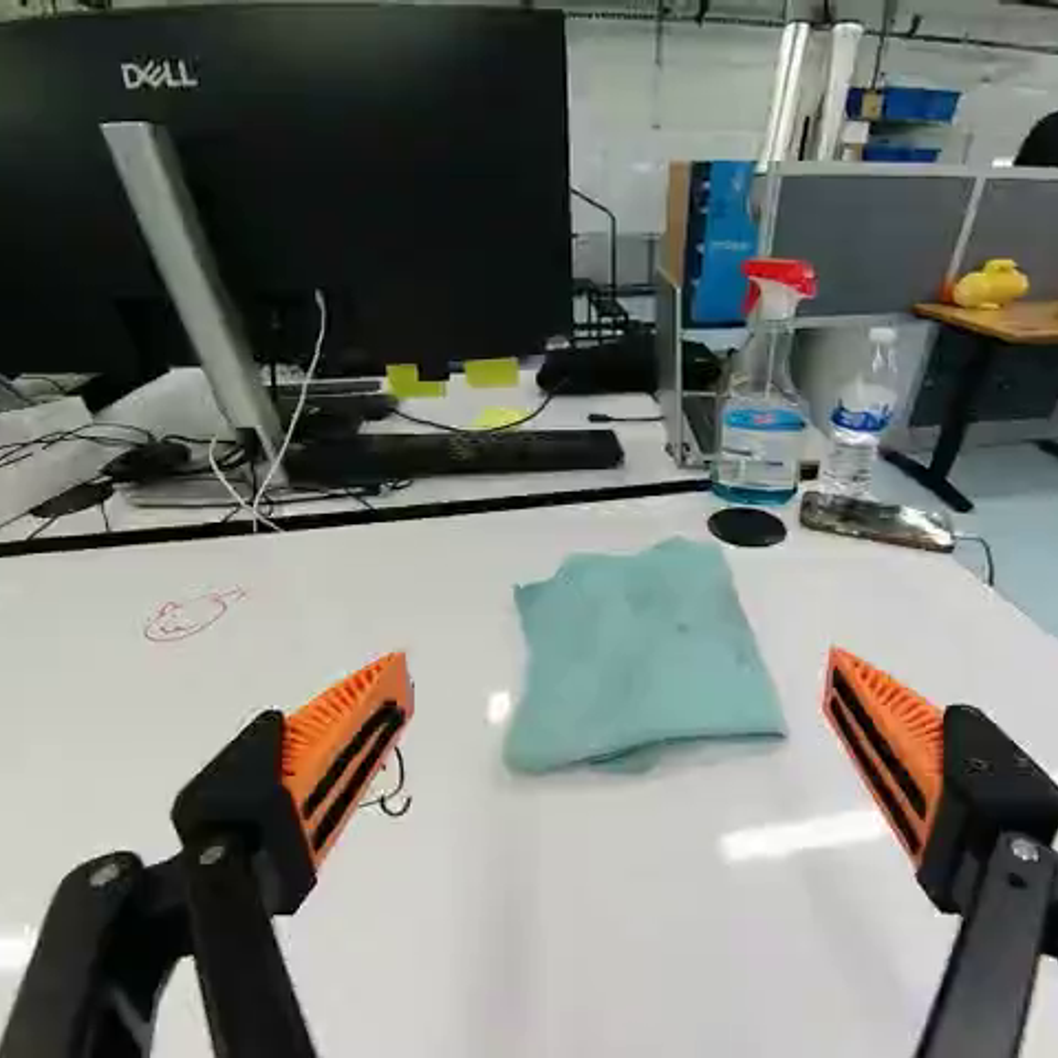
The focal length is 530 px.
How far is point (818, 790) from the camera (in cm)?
33.7
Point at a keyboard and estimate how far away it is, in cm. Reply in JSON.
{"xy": [463, 455], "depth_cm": 71.5}
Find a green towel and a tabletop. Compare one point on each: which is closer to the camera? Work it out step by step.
Green towel: at (646, 649), depth ≈ 40.6 cm
Tabletop: at (525, 924), depth ≈ 27.2 cm
Comparison: 27.2 < 40.6
Answer: tabletop
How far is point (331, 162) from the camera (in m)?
0.564
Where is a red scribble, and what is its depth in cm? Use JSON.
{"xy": [195, 618], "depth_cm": 48.2}
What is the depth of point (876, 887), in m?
0.287
